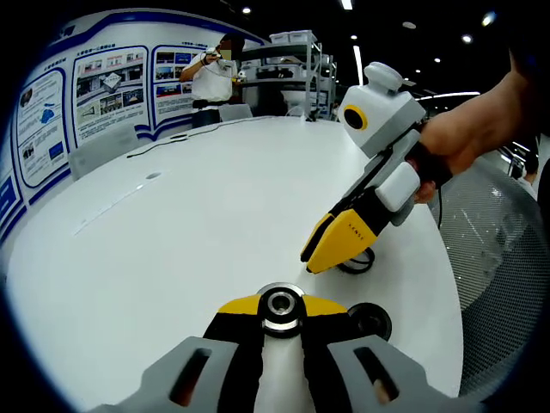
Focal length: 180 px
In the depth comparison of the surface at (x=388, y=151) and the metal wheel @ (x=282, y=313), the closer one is the metal wheel @ (x=282, y=313).
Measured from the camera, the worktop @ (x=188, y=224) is 223 millimeters away.
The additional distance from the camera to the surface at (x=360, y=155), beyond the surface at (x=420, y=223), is 288 millimeters.
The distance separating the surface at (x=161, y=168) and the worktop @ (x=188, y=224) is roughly 301 millimeters.
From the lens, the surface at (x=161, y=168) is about 410 millimeters away.
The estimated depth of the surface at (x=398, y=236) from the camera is 210 millimeters.
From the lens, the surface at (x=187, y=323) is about 115 millimeters away.
